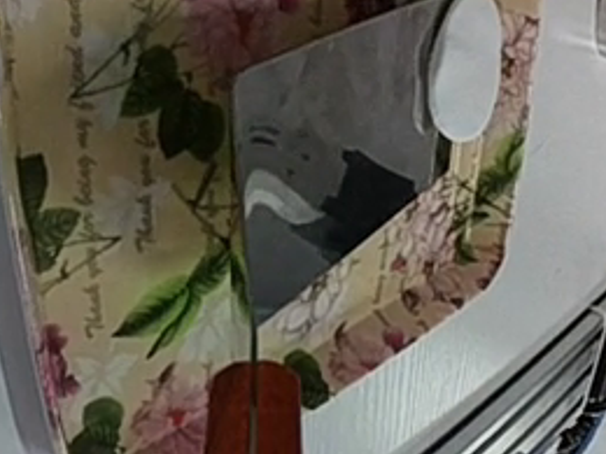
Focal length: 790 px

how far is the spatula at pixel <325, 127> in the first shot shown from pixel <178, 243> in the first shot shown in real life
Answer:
Approximately 52 mm
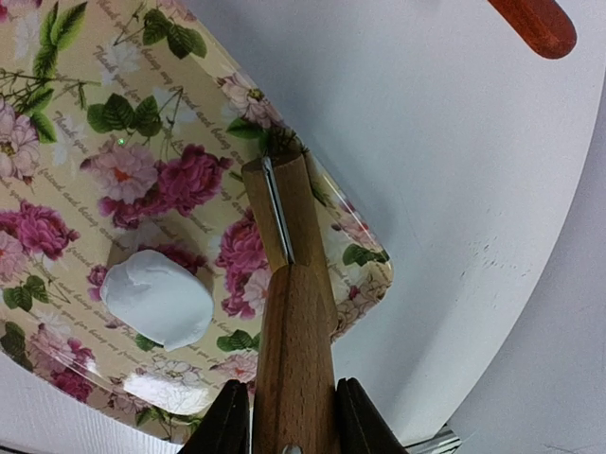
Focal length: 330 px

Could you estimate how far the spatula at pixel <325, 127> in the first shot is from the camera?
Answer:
Approximately 220 mm
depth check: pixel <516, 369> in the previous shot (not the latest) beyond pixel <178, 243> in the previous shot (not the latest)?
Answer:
Yep
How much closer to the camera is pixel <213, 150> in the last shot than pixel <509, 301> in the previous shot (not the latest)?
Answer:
246 mm
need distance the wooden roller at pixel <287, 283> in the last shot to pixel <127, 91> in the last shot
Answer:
Approximately 112 mm
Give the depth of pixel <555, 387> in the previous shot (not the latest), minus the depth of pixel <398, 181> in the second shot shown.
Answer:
284 mm
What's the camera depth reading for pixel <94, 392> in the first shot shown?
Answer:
Approximately 207 mm
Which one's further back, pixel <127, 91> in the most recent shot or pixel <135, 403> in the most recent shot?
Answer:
Pixel <135, 403> in the most recent shot
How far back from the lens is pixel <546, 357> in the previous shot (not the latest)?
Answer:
Approximately 467 mm
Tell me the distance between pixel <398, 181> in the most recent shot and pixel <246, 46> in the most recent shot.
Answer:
Approximately 121 mm
